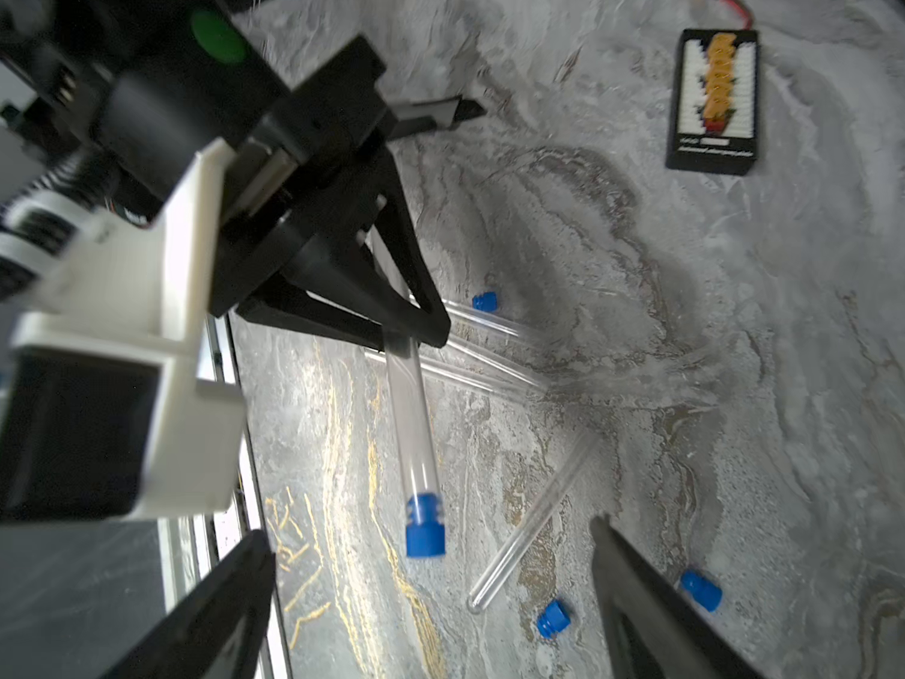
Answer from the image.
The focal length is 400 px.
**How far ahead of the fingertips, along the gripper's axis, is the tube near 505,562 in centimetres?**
About 13.0 centimeters

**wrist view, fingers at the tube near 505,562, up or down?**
Down

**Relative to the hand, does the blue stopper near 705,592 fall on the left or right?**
Right

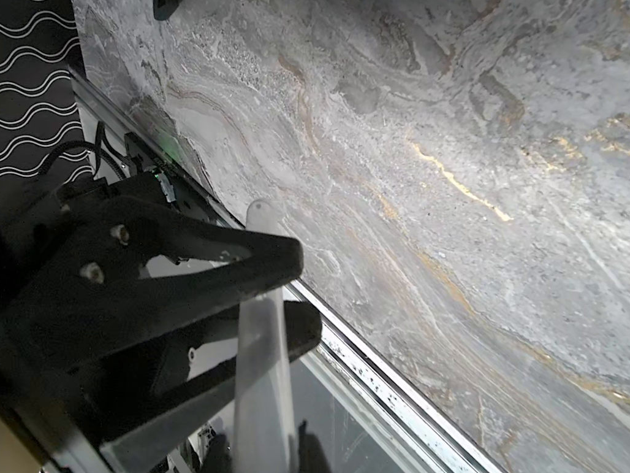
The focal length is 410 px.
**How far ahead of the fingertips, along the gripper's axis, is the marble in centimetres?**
About 14.2 centimeters

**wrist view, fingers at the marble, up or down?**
Up

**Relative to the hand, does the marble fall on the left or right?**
Right

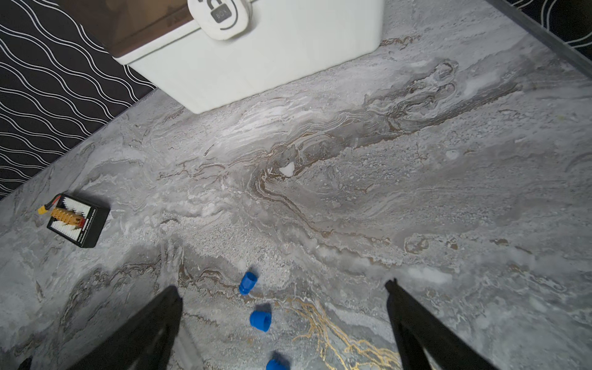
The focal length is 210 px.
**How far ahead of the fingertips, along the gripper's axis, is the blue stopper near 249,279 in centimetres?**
About 10.3 centimeters

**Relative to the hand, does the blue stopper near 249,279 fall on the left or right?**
Left

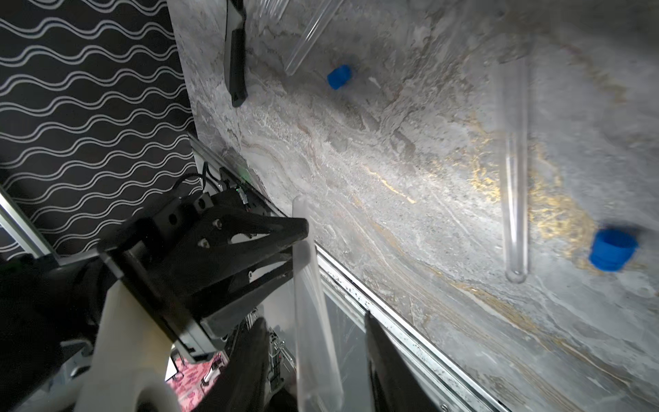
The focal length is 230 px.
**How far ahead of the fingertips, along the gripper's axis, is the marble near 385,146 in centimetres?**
About 16.2 centimeters

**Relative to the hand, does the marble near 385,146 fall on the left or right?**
Right

